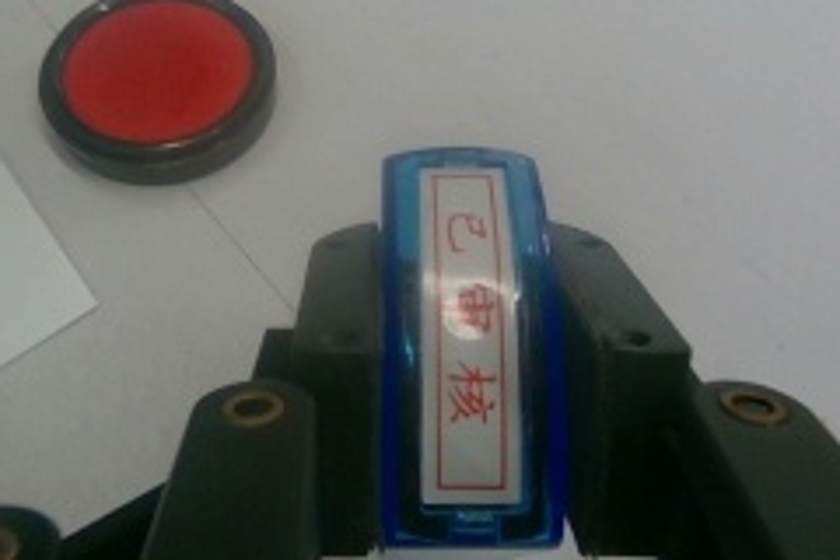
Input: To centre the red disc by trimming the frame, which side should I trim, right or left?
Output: Right.
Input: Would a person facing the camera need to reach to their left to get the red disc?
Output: No.
